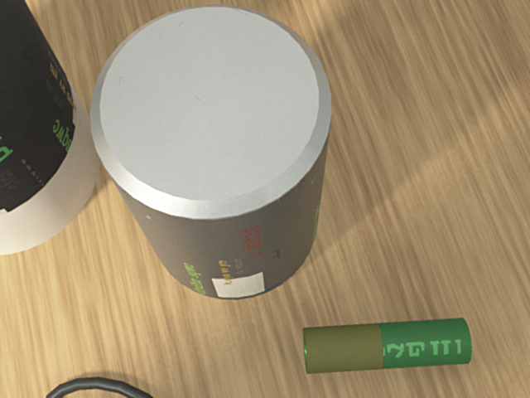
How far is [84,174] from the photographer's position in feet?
1.003

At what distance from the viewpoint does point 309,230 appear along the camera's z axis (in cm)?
26.6

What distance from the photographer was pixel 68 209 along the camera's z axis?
0.306 metres

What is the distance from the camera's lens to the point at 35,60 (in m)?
0.241

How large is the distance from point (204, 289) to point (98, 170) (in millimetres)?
82

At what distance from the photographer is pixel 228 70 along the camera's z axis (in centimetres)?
21.4

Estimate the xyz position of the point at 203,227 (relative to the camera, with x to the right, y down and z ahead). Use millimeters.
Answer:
(-18, 8, 208)

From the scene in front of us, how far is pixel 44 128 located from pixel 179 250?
0.231 ft

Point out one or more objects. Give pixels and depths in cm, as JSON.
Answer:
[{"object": "can", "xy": [217, 144], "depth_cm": 20.5}]

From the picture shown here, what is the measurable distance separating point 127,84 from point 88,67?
5.58 inches

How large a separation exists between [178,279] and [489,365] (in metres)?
0.133

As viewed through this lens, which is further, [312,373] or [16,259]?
[16,259]

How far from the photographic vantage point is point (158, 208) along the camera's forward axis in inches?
7.96

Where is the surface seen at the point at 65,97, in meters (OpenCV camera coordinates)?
(-0.078, -0.040, 0.274)

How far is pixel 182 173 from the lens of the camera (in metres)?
0.202

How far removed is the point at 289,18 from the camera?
351mm

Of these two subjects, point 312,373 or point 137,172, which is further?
point 312,373

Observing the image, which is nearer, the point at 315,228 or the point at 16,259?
the point at 315,228
